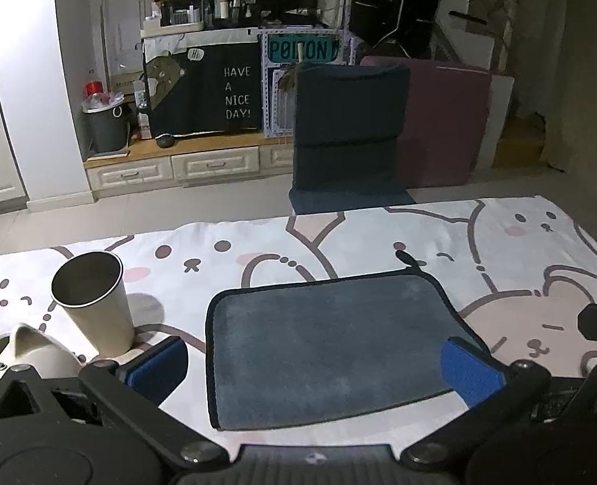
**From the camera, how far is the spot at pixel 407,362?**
38.4 centimeters

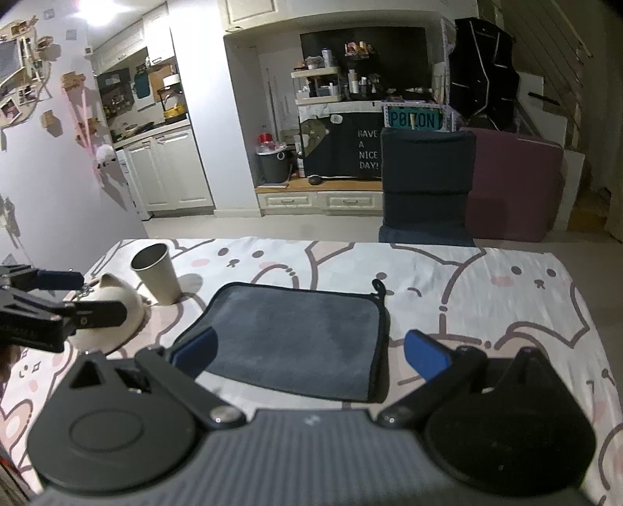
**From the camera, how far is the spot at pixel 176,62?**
170.3 centimeters

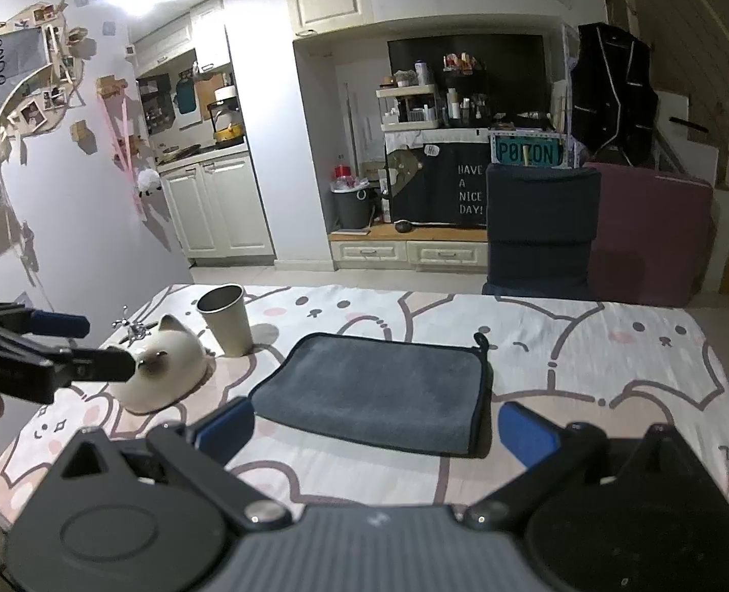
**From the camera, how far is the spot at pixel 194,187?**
254.1 centimeters

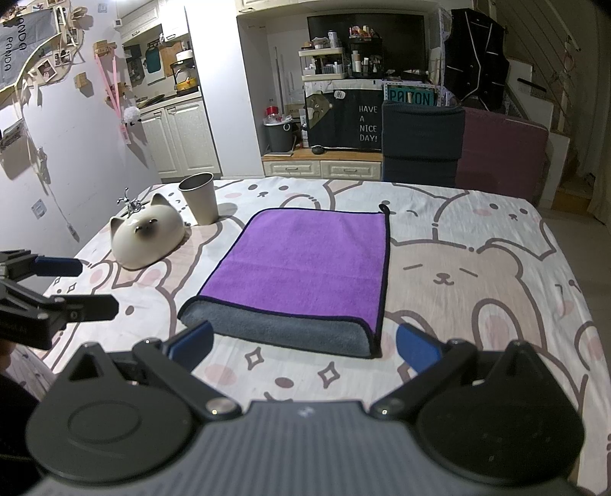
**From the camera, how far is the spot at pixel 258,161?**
234.4 centimeters

